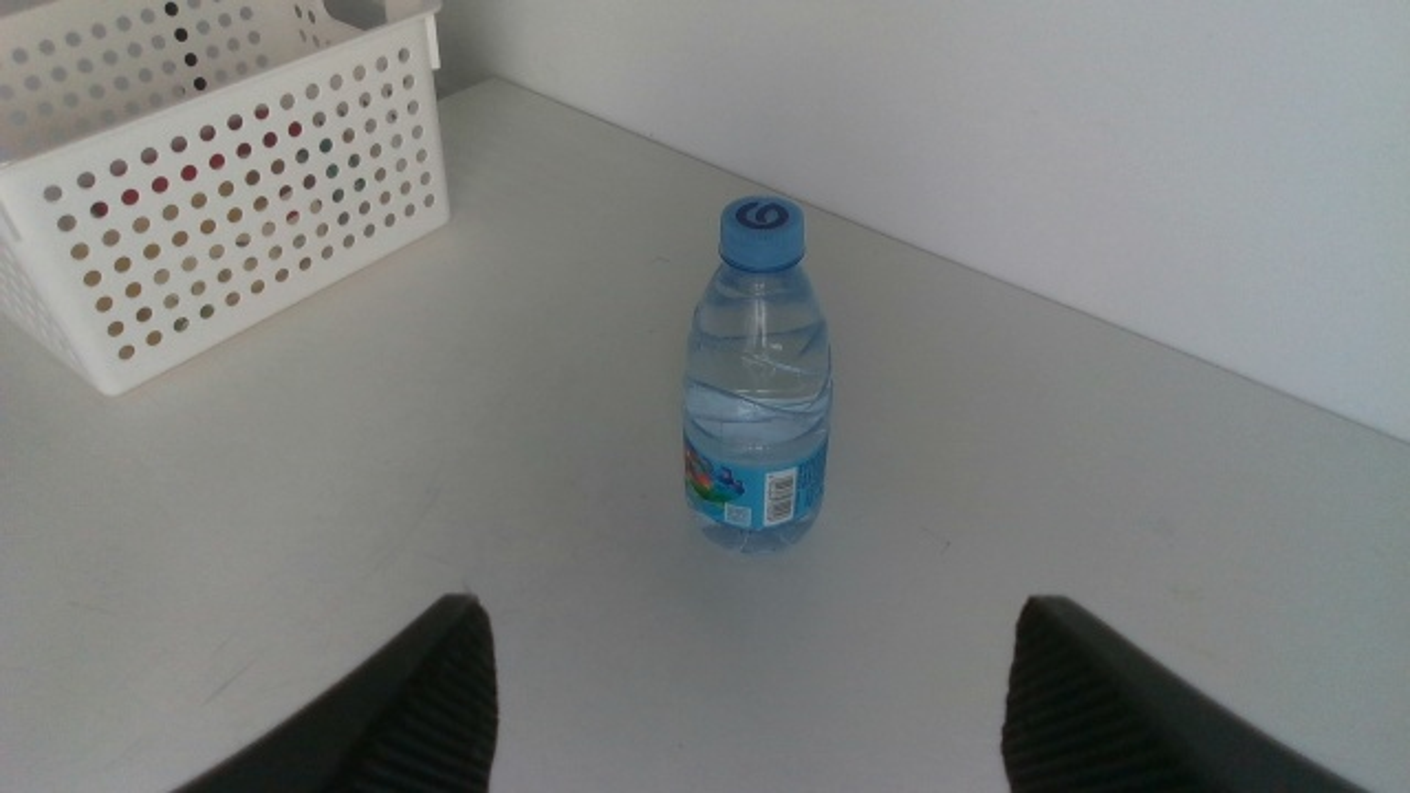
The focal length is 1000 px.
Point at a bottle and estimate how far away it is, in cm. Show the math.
Location: (761, 384)
Edges: (686, 373), (831, 373)
Apparent span = 831 − 686 = 145 px
True span ≈ 5.9 cm
Depth = focal length × true span / apparent span = 1000 × 5.9 / 145 = 40.7 cm
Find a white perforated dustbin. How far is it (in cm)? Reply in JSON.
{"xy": [223, 201], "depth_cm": 52.9}
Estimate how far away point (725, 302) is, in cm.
37.6
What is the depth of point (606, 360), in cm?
58.1
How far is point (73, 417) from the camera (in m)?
0.533
